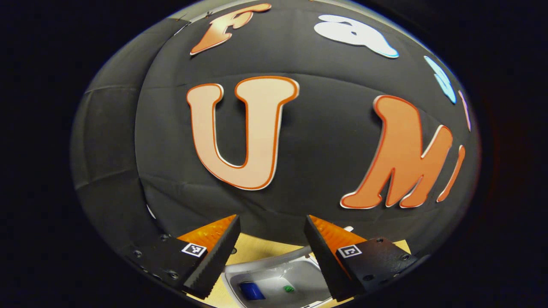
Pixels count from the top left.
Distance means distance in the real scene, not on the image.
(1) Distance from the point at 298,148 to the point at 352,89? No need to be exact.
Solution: 197 mm
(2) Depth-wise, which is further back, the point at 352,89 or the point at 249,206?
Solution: The point at 249,206
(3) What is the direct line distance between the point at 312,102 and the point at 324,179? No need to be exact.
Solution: 200 mm
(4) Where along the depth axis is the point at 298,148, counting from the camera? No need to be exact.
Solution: 294 mm
